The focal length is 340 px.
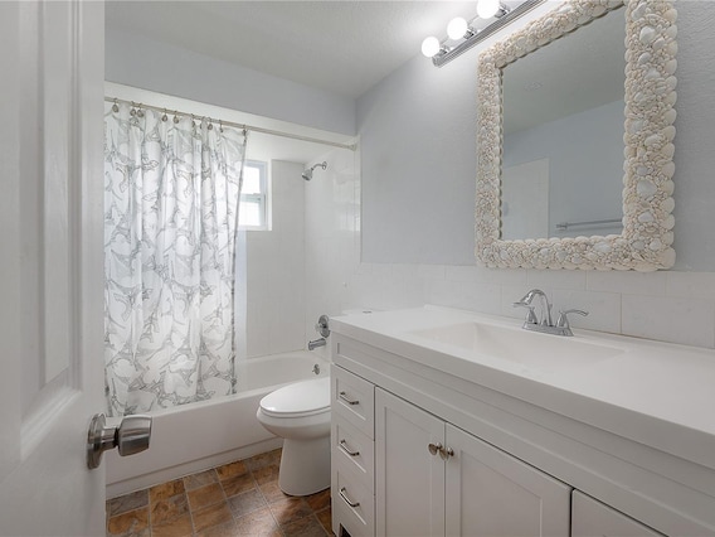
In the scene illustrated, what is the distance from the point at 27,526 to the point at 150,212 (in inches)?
75.3

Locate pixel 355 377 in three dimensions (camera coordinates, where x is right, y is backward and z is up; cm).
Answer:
(0, -127, -41)

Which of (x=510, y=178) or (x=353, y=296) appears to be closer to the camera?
(x=510, y=178)

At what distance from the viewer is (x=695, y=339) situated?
870mm

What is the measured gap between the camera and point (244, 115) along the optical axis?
203 cm

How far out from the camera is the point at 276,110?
2.09m

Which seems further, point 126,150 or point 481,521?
point 126,150

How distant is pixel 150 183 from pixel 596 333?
2.19 meters

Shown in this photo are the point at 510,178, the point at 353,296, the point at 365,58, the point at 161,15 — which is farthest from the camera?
the point at 353,296

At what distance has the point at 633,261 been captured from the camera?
3.14 ft

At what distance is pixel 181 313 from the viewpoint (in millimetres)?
1994

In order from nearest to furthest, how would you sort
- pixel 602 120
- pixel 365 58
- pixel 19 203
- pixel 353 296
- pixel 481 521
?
pixel 19 203
pixel 481 521
pixel 602 120
pixel 365 58
pixel 353 296

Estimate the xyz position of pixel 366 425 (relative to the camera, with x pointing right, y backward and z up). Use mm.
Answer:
(36, -1202, -558)

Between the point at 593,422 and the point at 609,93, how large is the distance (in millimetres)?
1002

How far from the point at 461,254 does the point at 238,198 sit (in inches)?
56.4

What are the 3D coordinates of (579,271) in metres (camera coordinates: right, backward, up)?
(0.75, -1.11, -0.01)

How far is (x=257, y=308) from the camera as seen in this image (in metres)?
2.99

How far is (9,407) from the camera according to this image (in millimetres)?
253

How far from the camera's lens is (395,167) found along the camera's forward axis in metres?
1.97

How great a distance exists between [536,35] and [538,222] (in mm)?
681

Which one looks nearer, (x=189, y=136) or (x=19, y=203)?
(x=19, y=203)

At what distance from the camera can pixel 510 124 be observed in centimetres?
135

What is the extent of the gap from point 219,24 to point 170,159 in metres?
0.74
